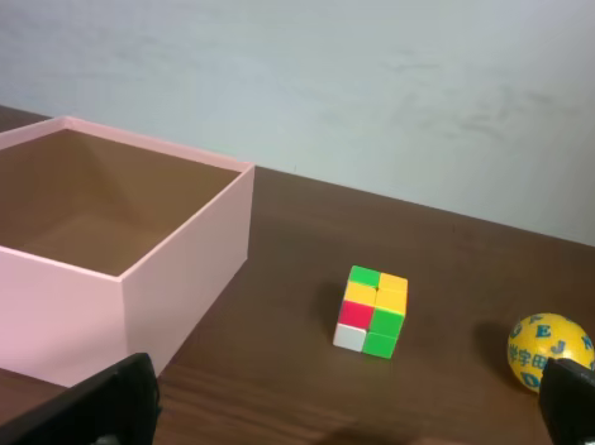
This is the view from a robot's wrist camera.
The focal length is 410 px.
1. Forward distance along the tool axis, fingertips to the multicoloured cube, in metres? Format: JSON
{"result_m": 0.192}
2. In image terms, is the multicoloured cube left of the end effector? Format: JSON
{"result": false}
